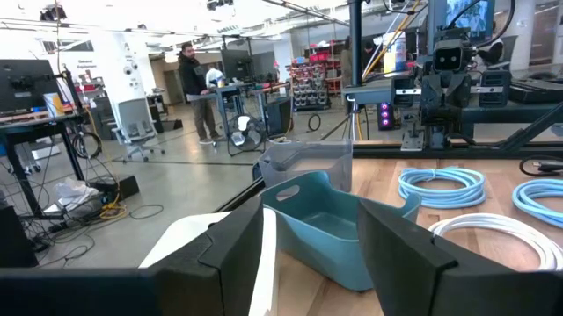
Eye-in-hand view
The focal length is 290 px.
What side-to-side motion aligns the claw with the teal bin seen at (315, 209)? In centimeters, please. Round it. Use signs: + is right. 4
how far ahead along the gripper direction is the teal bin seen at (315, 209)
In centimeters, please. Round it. 33
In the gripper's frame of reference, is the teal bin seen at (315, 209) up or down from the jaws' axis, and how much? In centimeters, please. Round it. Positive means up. -19
